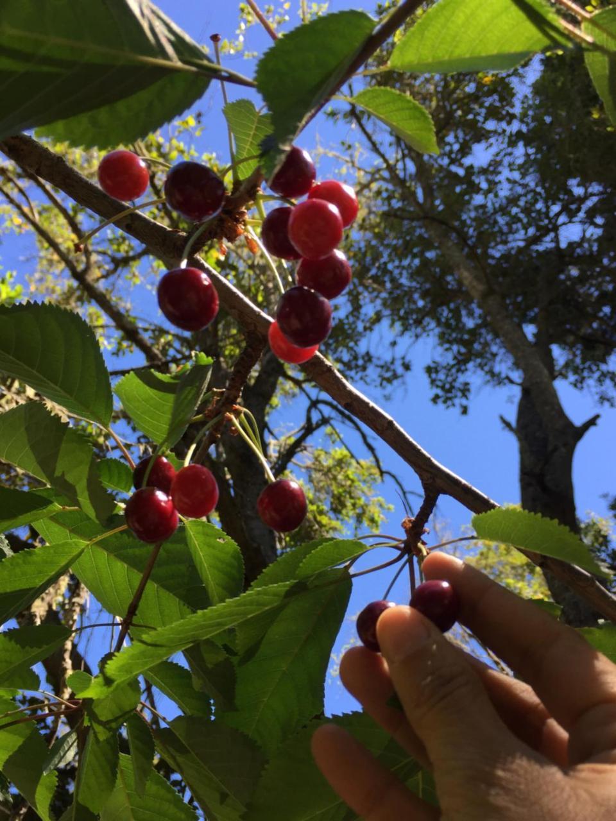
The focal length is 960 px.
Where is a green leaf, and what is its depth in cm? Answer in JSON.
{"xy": [289, 667], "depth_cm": 35.7}
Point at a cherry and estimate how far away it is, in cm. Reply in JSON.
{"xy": [188, 298], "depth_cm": 32.3}
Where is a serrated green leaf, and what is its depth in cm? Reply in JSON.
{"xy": [534, 535], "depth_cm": 33.5}
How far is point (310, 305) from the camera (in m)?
0.323
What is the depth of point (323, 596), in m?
0.360
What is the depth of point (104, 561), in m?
0.398
